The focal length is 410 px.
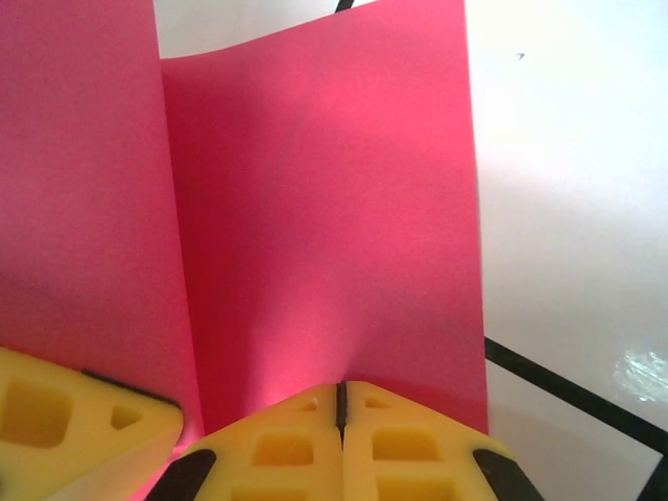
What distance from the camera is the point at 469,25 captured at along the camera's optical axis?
8.8 centimetres

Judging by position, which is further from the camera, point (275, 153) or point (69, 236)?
point (275, 153)

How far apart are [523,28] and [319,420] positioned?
8.7cm

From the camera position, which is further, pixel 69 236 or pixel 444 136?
pixel 444 136

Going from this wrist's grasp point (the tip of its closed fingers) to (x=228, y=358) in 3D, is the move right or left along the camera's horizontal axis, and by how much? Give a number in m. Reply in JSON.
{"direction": "left", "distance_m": 0.030}

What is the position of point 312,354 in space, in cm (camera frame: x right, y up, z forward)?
(-0.5, -2.4, 9.9)

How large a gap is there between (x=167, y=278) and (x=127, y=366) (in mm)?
17

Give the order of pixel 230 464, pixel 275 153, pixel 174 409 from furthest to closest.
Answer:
pixel 275 153 > pixel 174 409 > pixel 230 464

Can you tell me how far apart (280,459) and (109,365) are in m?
0.035

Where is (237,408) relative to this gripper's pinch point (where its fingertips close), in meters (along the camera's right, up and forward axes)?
(-0.027, -0.006, 0.014)

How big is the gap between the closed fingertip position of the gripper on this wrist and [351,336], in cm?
1.6

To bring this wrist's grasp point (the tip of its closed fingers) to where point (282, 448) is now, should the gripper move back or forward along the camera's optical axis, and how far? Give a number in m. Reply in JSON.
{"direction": "back", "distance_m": 0.021}

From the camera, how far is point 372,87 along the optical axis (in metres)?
0.096

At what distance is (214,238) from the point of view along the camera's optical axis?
0.363ft

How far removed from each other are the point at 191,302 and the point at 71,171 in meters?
0.054

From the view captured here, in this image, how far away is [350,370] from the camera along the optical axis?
0.095 metres

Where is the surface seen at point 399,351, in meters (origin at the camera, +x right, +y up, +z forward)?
(0.014, -0.021, 0.091)

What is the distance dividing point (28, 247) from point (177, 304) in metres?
0.026

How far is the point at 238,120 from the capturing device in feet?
0.357

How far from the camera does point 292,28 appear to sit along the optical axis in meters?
0.105

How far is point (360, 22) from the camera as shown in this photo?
98mm

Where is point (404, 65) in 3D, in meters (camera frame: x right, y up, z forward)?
(0.016, 0.043, 0.093)

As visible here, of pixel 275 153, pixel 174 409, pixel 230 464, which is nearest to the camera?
pixel 230 464

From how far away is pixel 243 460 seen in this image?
6.2cm

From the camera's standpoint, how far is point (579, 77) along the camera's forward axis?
79 millimetres

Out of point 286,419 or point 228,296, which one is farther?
point 228,296
